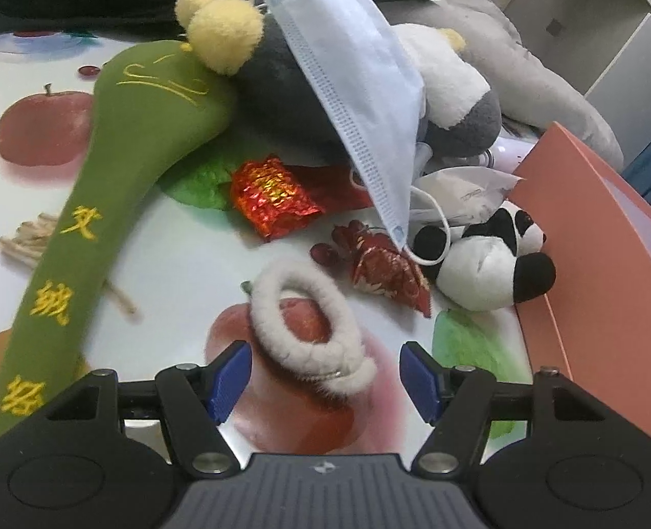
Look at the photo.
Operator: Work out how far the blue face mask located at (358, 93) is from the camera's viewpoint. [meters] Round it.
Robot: Maybe 0.19 m.
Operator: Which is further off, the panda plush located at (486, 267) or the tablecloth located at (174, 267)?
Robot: The panda plush sits farther back.
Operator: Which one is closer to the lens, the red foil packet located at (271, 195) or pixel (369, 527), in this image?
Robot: It looks like pixel (369, 527) is nearer.
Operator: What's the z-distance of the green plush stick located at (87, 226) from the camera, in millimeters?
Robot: Maybe 134 mm.
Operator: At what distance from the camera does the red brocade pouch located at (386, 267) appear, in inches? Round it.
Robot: 8 in.
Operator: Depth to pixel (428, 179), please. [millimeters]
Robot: That's 254 mm.
